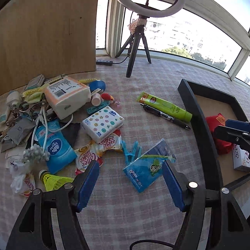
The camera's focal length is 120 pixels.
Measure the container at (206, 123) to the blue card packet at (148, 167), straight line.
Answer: 17.6 cm
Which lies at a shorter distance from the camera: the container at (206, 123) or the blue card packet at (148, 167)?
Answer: the blue card packet
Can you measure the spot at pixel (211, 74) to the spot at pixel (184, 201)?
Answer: 78.9 cm
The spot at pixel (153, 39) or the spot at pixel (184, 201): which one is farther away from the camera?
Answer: the spot at pixel (153, 39)
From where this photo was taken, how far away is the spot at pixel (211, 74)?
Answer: 53.9 cm
